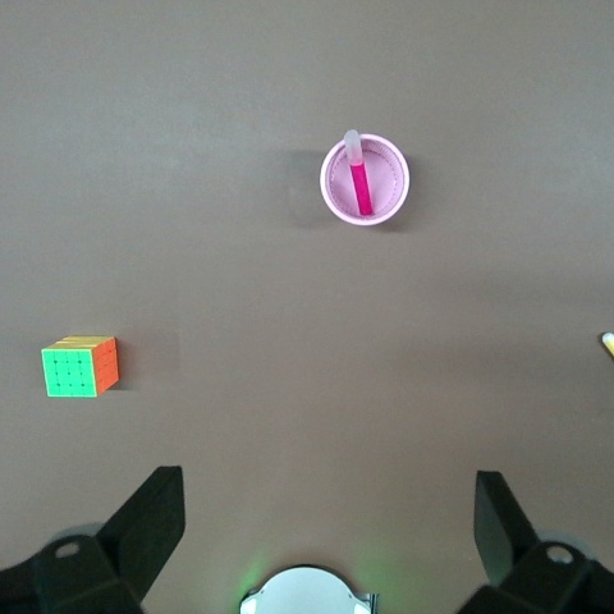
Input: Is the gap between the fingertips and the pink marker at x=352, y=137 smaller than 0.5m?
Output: Yes
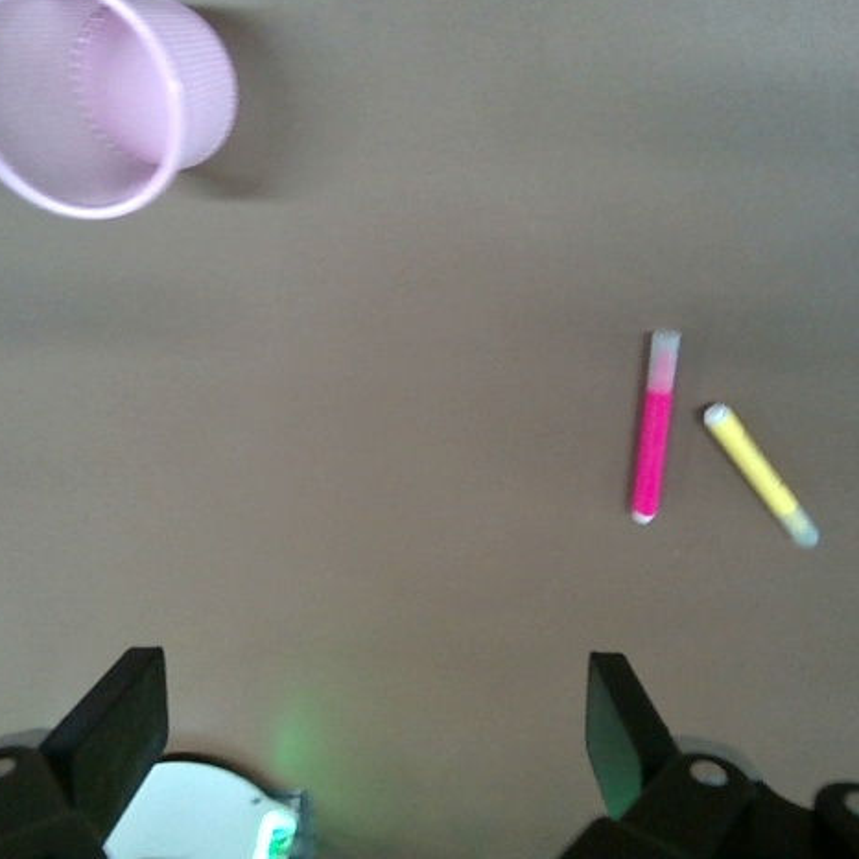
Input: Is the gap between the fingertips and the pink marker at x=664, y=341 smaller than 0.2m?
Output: No
